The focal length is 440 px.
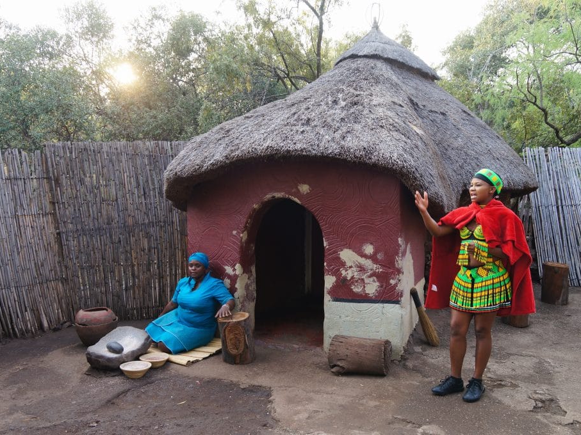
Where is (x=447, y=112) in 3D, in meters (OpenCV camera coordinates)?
(2.10, -1.40, 5.86)

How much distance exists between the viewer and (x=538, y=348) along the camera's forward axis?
4.48 m

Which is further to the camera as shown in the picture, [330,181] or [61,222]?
[61,222]

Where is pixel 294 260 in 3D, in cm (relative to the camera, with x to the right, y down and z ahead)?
(7, 63, 645)

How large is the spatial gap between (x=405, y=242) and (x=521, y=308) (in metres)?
1.18

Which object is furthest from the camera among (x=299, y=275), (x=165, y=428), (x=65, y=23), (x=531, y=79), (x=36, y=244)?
(x=65, y=23)

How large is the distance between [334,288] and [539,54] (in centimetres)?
868

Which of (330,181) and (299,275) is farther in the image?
(299,275)

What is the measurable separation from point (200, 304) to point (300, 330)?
1296 millimetres

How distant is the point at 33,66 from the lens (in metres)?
11.3

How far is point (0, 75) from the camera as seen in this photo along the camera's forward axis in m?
10.8

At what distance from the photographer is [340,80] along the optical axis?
4.79 m

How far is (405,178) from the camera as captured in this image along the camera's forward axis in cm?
364

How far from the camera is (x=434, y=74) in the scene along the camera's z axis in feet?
22.7

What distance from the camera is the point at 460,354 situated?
3184 millimetres

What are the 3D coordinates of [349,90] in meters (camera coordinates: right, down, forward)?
(0.60, -1.29, 4.46)

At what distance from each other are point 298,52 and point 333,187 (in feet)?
25.0

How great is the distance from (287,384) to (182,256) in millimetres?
2638

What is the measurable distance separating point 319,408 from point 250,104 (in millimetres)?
9850

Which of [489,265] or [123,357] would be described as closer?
[489,265]

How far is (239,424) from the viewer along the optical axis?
9.77ft

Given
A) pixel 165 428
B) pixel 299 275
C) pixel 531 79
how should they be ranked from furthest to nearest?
1. pixel 531 79
2. pixel 299 275
3. pixel 165 428

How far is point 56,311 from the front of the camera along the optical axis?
16.8 feet
